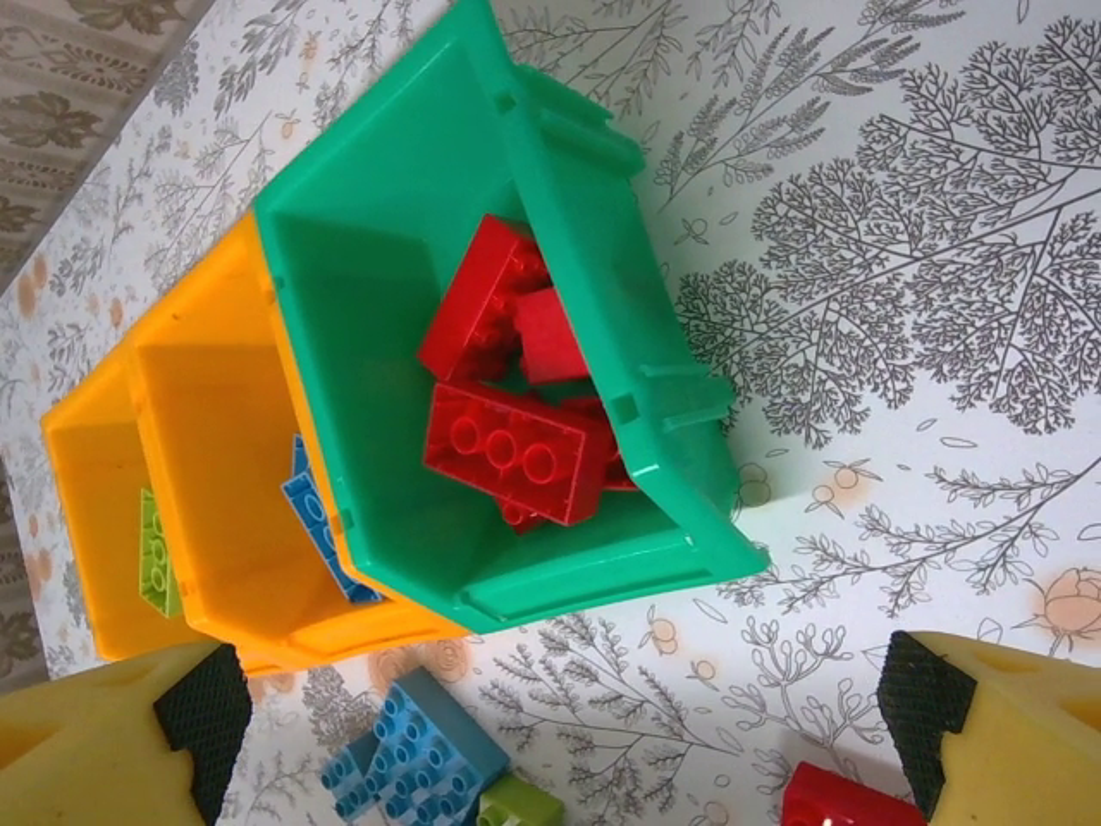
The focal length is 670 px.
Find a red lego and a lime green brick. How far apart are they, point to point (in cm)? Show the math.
Red lego: pixel (518, 448), depth ≈ 22.3 cm
Lime green brick: pixel (510, 801), depth ≈ 28.8 cm
Offset across the image ≈ 15.6 cm
Depth offset = 28.8 − 22.3 = 6.5 cm
Straight-line distance = √(offset across the image² + depth offset²) = √(15.6² + 6.5²) = 16.9 cm
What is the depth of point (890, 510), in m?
0.206
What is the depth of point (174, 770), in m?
0.078
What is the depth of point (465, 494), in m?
0.268
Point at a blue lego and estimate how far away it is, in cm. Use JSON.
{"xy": [437, 761], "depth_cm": 30.2}
